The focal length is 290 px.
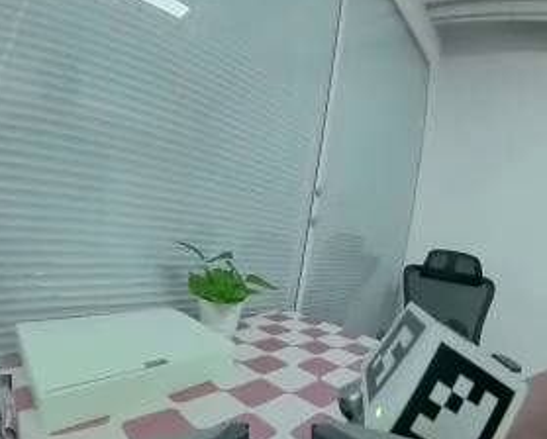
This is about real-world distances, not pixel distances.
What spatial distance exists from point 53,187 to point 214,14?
1.896 ft

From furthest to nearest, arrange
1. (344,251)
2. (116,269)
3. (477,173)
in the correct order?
(477,173) → (344,251) → (116,269)

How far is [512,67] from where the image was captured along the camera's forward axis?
5.348 ft

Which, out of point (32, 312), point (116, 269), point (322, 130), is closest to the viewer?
point (32, 312)

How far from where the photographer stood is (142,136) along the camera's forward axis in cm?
63.2

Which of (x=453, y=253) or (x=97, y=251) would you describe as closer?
(x=97, y=251)

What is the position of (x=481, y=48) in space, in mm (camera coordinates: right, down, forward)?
(1429, -1291, 1776)

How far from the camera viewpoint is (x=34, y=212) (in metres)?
0.483

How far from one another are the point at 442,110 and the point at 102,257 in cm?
213.6

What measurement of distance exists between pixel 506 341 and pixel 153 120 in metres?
2.033

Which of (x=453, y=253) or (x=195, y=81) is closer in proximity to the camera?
(x=195, y=81)

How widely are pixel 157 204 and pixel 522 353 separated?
79.46 inches

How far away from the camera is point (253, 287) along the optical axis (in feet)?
2.298

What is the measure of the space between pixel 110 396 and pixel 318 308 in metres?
0.943

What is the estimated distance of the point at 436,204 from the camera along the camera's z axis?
70.16 inches

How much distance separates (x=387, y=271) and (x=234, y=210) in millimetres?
1171

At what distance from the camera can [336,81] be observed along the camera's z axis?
1099 mm

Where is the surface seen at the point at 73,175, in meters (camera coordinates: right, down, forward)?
(-0.391, -0.101, 0.535)

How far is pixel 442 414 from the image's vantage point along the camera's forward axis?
0.335 ft

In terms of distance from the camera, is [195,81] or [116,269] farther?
[195,81]

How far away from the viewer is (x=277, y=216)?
0.950 m

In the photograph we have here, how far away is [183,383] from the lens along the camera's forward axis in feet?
1.319

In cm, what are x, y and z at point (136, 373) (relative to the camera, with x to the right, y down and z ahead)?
(-18.9, 20.0, 34.2)
